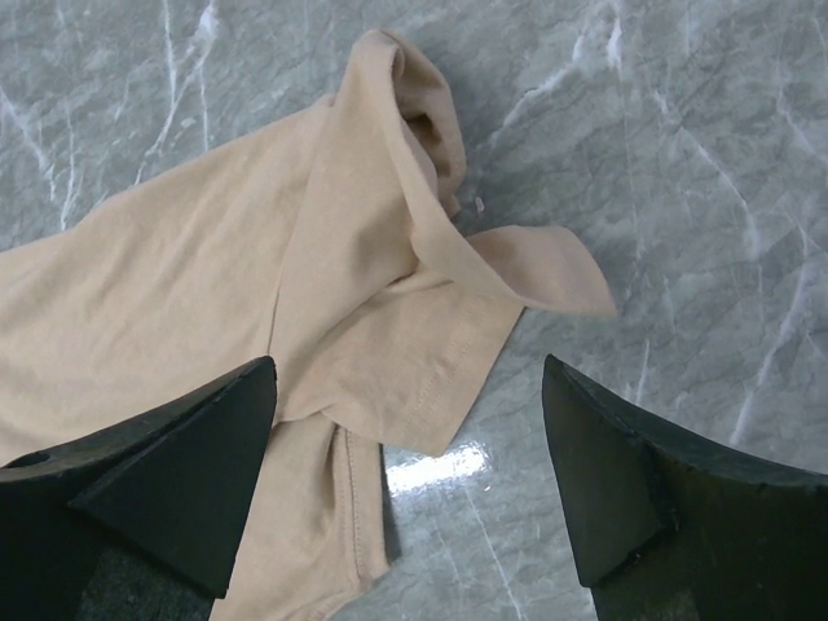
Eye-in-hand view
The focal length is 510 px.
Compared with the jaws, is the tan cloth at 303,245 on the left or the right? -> Left.
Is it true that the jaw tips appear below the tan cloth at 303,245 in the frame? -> Yes.
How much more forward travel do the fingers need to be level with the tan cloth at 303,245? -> 94 mm.
